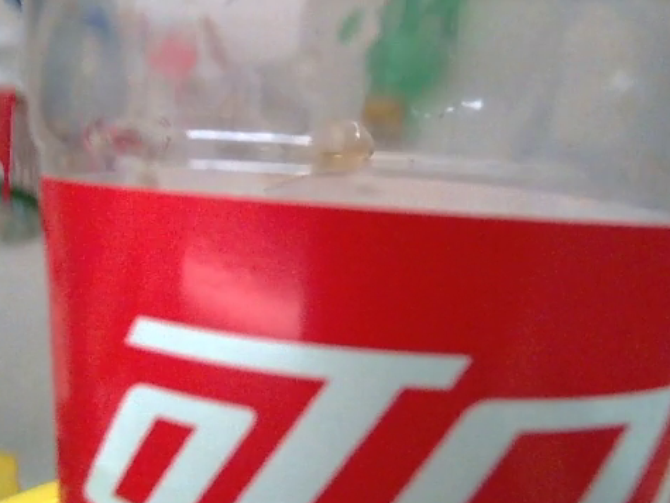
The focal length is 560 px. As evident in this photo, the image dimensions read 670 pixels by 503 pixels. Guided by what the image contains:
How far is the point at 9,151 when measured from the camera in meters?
0.439

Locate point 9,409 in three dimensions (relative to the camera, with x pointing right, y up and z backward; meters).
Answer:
(-0.244, -0.118, -0.404)

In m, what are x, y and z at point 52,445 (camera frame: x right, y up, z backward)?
(-0.202, -0.139, -0.386)

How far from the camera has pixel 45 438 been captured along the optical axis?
389mm

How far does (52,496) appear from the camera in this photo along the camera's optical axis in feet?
0.232

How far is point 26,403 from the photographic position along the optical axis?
40.3 cm

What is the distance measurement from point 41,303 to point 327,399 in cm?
47.0

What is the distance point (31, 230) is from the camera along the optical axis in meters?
0.455

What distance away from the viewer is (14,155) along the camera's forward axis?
1.444ft

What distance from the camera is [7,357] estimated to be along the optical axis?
1.389ft

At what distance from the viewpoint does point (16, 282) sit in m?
0.451

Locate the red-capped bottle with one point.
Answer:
[388, 417]
